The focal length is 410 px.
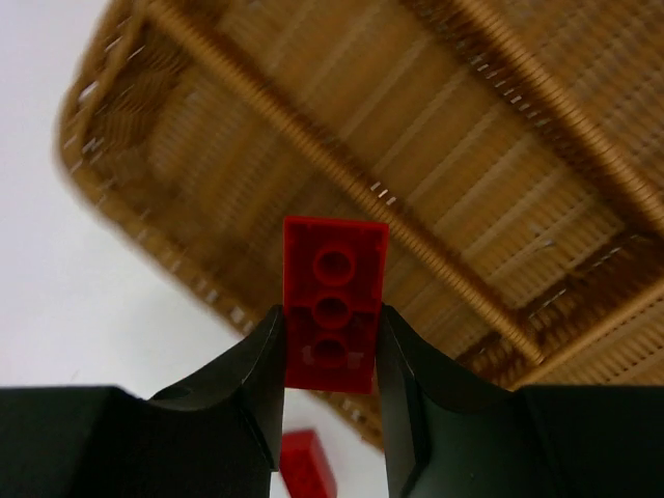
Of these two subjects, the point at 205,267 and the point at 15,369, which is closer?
the point at 205,267

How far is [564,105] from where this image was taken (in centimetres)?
16.8

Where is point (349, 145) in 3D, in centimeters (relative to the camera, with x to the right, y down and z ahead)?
(0.6, -6.3, 23.7)

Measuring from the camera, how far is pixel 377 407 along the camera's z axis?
0.784ft

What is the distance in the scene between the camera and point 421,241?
19.8 centimetres

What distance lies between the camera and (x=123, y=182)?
23.2cm

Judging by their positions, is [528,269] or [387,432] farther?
[528,269]

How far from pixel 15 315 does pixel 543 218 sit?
1.304ft

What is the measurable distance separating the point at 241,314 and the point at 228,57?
0.13 m

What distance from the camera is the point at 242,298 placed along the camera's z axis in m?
0.23

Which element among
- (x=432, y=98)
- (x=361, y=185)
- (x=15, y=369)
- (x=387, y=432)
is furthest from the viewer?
(x=15, y=369)

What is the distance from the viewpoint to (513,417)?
0.04 meters

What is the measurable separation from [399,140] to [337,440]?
229mm

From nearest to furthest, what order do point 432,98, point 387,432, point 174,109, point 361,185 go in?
point 387,432
point 361,185
point 432,98
point 174,109

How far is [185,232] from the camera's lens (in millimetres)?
239

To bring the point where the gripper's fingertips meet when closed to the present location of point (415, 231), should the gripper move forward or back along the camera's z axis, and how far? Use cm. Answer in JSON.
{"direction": "forward", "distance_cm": 4.9}

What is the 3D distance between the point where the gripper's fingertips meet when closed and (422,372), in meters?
0.07

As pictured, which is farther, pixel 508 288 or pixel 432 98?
pixel 508 288

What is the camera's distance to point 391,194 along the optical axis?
24.2cm

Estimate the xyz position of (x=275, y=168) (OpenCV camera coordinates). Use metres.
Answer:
(-0.039, -0.052, 0.248)

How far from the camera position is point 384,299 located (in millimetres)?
266

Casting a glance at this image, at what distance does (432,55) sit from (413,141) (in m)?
0.04

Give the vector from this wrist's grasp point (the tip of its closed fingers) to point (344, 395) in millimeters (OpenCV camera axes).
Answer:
(6, 59, 82)

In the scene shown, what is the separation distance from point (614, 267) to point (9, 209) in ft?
1.30

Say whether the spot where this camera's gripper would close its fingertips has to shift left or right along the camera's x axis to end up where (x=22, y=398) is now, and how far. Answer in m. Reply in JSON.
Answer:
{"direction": "left", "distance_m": 0.023}

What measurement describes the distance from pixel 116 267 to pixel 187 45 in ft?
0.60

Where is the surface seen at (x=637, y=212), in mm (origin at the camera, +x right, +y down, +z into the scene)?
(139, -20, 189)
